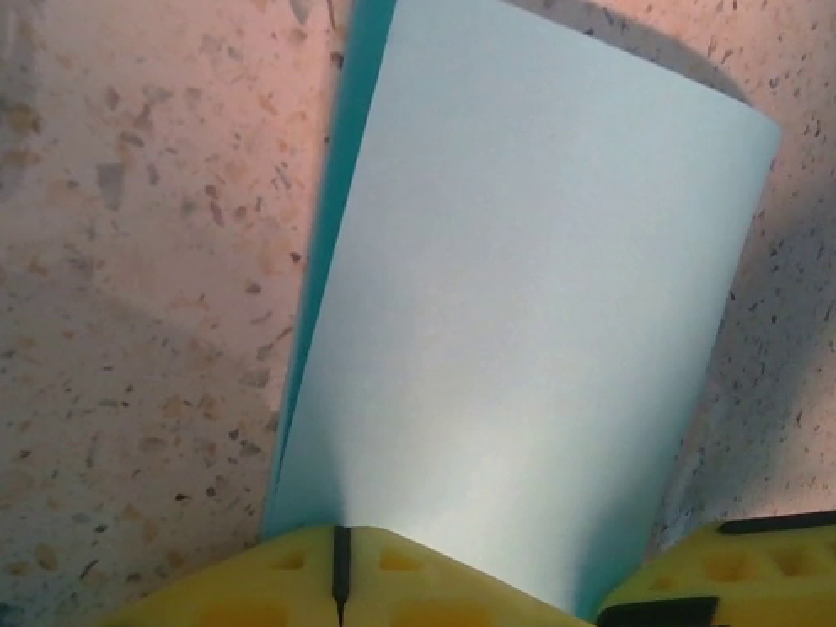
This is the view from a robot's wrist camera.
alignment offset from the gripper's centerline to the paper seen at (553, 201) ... Right by 0.030 meters and up by 0.045 meters.
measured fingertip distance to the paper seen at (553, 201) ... 0.060 meters.
